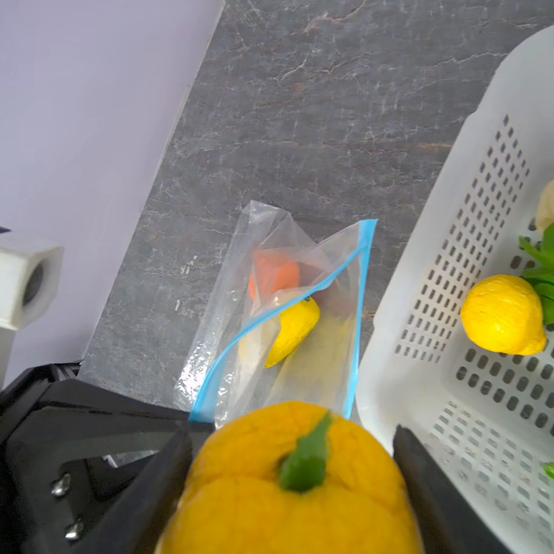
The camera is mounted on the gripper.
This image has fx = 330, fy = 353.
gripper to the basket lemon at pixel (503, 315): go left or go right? right
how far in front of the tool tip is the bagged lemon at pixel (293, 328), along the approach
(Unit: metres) 0.184 metres
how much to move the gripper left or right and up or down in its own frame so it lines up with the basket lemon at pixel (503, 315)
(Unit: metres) 0.145 metres right, 0.044 metres down
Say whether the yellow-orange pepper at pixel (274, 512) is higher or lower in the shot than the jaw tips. lower
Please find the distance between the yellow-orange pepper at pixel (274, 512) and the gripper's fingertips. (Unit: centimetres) 3.1 centimetres
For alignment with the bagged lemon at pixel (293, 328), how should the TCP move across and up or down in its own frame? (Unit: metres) 0.006 metres right, 0.102 metres down
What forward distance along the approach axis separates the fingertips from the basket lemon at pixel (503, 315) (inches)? 4.7 inches
